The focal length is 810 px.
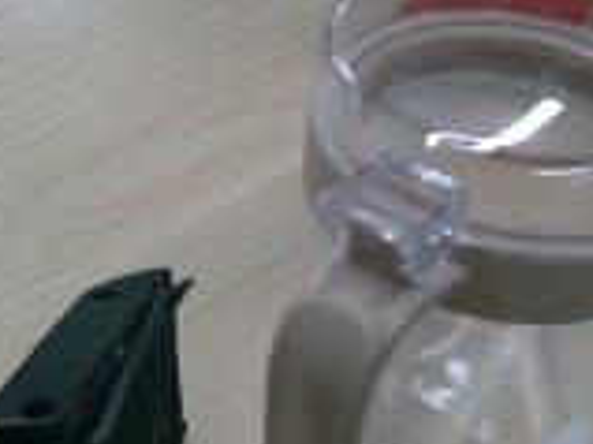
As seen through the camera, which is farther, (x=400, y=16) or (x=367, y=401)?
(x=400, y=16)

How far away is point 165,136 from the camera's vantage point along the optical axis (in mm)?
304

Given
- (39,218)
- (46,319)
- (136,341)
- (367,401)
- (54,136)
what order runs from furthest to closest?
1. (54,136)
2. (39,218)
3. (46,319)
4. (367,401)
5. (136,341)

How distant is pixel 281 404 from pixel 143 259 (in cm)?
13.4

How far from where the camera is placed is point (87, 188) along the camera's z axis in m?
0.281

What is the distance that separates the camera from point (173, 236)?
26.5 centimetres

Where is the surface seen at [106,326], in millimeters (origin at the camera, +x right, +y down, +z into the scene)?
(-20, 11, 86)

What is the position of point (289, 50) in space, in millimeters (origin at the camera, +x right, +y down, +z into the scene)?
(-3, -73, 353)

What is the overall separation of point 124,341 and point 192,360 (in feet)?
0.474

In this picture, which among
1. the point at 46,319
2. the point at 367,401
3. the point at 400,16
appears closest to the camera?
the point at 367,401

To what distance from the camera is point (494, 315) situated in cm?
13.5

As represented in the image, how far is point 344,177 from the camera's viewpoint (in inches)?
5.55

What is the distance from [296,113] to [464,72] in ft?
0.489

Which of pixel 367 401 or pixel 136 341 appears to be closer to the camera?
pixel 136 341

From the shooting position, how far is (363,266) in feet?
0.414

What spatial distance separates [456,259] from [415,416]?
86 millimetres

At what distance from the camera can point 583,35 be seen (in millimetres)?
177

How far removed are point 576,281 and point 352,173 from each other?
0.135 feet

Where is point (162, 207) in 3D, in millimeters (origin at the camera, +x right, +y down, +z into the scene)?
(-44, -5, 275)

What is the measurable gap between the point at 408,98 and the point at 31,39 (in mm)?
237

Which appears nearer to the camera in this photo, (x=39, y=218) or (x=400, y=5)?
(x=400, y=5)

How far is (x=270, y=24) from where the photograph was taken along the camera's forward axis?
371 millimetres

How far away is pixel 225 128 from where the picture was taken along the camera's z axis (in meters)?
0.310
